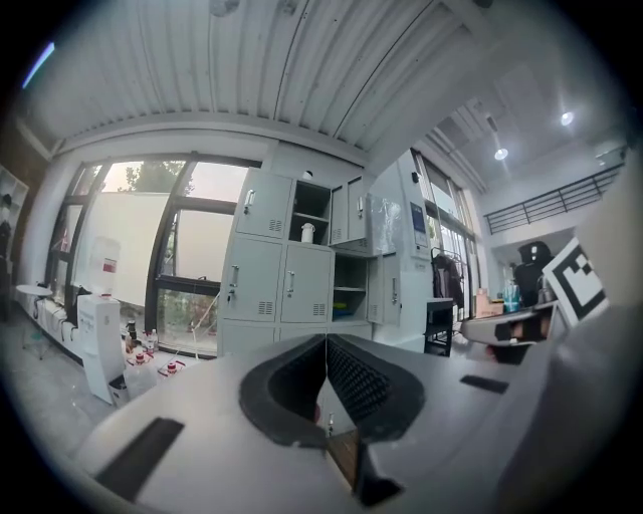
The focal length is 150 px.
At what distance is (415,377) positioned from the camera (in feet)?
0.153

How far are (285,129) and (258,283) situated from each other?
168.7cm

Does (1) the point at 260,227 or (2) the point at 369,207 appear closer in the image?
(1) the point at 260,227

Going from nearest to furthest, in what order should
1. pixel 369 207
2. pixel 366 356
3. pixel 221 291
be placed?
1. pixel 366 356
2. pixel 221 291
3. pixel 369 207

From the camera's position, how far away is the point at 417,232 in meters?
1.924

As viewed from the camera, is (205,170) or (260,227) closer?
(260,227)

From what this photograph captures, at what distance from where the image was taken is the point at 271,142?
4.564ft

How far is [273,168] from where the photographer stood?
1365mm

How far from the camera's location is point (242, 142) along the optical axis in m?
1.306

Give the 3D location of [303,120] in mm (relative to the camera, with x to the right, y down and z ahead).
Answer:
(-214, -1561, 1367)

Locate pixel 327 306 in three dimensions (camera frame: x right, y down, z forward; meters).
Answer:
(0.024, 0.279, 0.840)

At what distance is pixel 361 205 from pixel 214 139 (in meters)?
1.789

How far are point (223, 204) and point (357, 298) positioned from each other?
5.323ft

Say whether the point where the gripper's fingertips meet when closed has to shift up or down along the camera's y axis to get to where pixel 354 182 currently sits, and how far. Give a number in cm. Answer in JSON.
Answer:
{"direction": "up", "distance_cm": 52.9}

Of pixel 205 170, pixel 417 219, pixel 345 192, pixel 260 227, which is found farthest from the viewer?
pixel 417 219

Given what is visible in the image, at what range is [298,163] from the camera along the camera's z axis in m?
1.475

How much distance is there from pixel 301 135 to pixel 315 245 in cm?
142.3

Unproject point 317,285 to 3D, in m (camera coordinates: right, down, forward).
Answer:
(-0.027, 0.157, 0.845)

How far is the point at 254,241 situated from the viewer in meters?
0.765

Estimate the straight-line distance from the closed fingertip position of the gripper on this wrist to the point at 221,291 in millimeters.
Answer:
756

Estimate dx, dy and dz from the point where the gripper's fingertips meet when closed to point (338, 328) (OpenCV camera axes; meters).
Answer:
(0.082, 0.364, 0.729)

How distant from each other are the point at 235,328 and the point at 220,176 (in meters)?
1.716

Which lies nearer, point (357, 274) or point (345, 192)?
point (345, 192)

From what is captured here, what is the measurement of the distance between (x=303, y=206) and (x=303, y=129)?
1.128 m

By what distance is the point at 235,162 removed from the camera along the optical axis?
4.979ft

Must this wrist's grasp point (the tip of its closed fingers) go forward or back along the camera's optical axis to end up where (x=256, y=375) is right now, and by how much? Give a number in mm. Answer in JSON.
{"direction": "back", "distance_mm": 58}

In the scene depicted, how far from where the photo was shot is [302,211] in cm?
115.6
